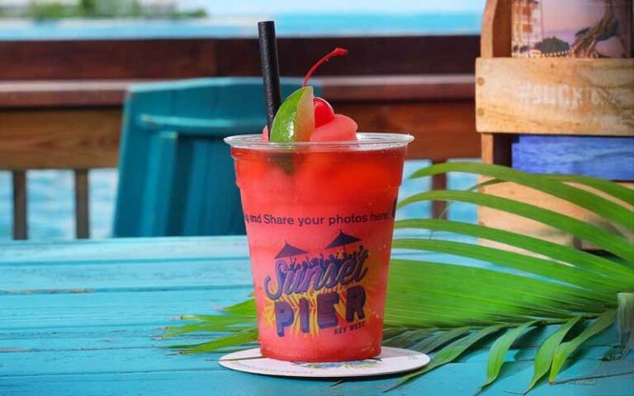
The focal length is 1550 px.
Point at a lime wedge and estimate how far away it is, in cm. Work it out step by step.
Location: (295, 118)
Endpoints: (283, 141), (310, 87)
Size in pixels = √((310 − 283)² + (141 − 87)²) = 60 px
Physical size ≈ 3.0 cm
Depth = focal length × physical size / size in pixels = 1550 × 3.0 / 60 = 77.5 cm
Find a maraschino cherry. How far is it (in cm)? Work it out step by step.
Location: (319, 101)
Endpoints: (319, 126), (328, 54)
Size in pixels = √((328 − 319)² + (126 − 54)²) = 73 px
Physical size ≈ 3.6 cm
Depth = focal length × physical size / size in pixels = 1550 × 3.6 / 73 = 76.4 cm
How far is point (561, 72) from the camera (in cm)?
114.1
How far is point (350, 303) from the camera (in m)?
0.768
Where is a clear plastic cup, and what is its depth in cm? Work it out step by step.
Location: (320, 241)
Endpoints: (319, 360), (320, 142)
Size in pixels = √((320 − 319)² + (360 − 142)²) = 218 px
Physical size ≈ 10.8 cm
Depth = focal length × physical size / size in pixels = 1550 × 10.8 / 218 = 76.8 cm
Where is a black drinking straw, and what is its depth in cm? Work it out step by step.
Location: (269, 69)
Endpoints: (266, 21), (270, 134)
Size in pixels = √((270 − 266)² + (134 − 21)²) = 113 px
Physical size ≈ 5.7 cm
Depth = focal length × physical size / size in pixels = 1550 × 5.7 / 113 = 78.2 cm
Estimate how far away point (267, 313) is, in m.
0.778
